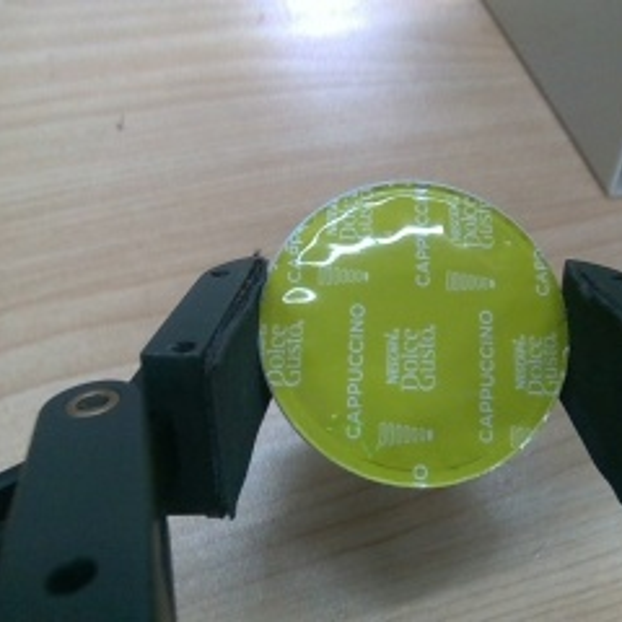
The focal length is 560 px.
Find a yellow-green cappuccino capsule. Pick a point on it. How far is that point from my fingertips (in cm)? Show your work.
Where the fingertips would meet: at (403, 286), depth: about 10.8 cm
Yellow-green cappuccino capsule: at (413, 338), depth: about 8.6 cm
Forward = object depth - fingertip depth = 8.6 - 10.8 = -2.2 cm
Right of the fingertips: about 0.1 cm
Down from the fingertips: about 0.9 cm
Straight-line distance = sqrt(forward^2 + right^2 + down^2) = sqrt((-2.2)^2 + 0.1^2 + 0.9^2) = 2.4 cm
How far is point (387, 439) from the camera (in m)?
0.083
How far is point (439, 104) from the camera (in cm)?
20.8
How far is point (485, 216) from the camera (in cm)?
9.2
